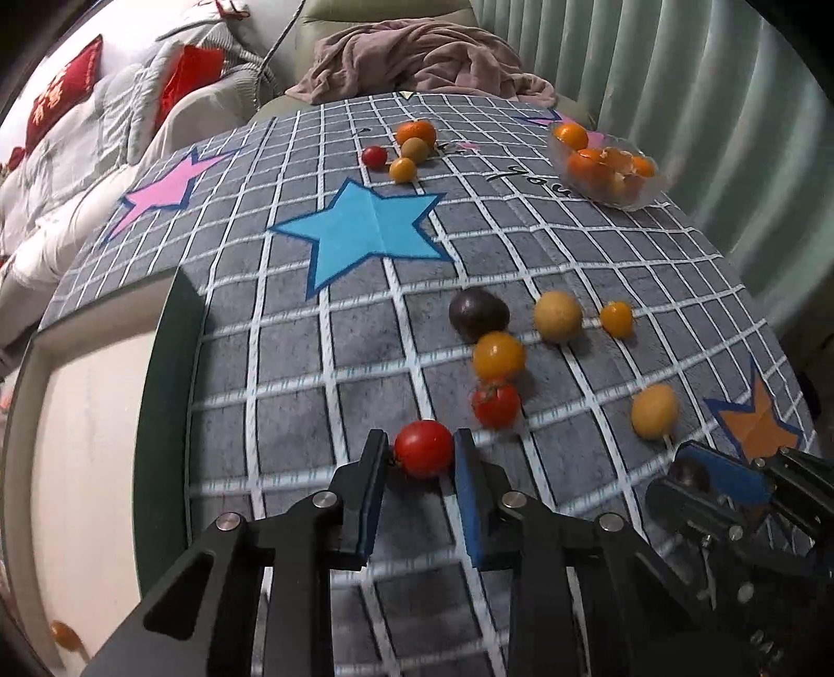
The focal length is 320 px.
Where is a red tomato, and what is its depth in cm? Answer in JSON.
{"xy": [424, 445], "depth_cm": 11.1}
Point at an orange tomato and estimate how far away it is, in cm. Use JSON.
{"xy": [424, 130], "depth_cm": 25.0}
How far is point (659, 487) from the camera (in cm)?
10.0
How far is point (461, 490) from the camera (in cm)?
9.7
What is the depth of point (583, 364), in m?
0.151
